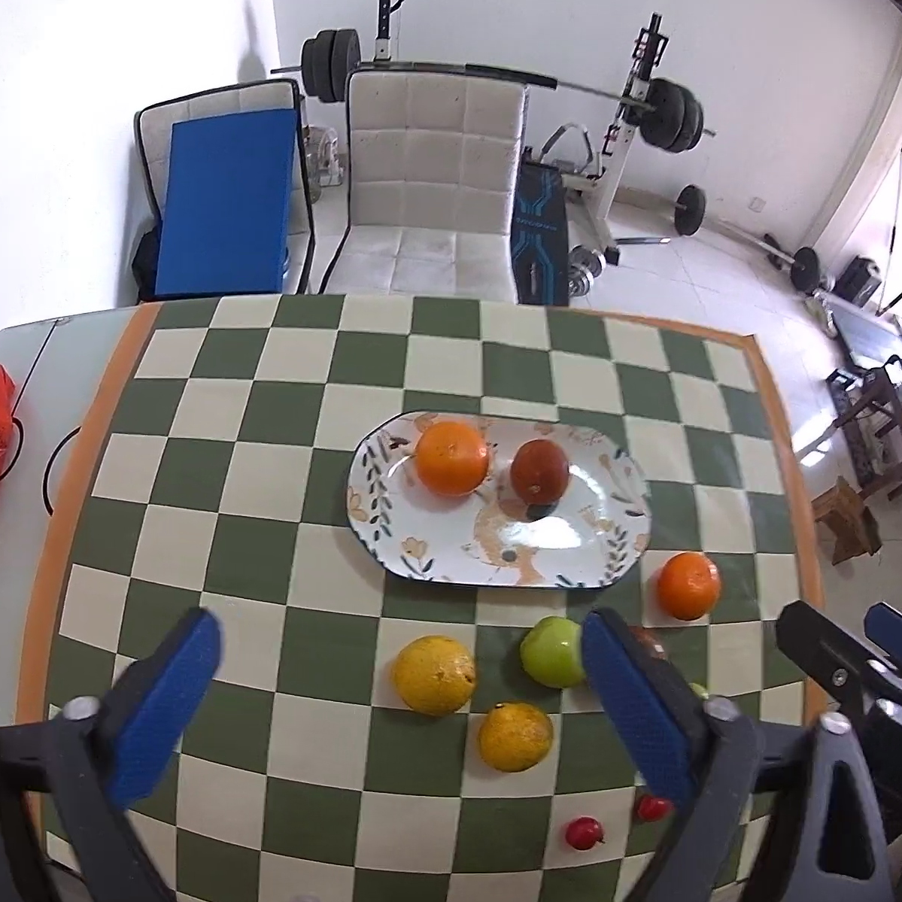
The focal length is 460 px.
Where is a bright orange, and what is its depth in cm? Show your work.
Pixel: (450, 454)
Opposite edges: (414, 455), (489, 462)
Apparent size = √((489 - 414)² + (462 - 455)²) = 75 px
Physical size ≈ 6.2 cm
Depth = focal length × physical size / apparent size = 460 × 6.2 / 75 = 38.0 cm
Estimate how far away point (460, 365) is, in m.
0.471
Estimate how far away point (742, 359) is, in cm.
49.5
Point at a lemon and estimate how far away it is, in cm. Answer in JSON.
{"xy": [432, 672], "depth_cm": 29.5}
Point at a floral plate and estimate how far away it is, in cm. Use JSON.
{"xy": [478, 539], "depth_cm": 38.6}
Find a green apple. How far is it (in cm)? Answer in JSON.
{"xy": [550, 651], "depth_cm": 31.0}
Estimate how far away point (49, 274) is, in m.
0.621
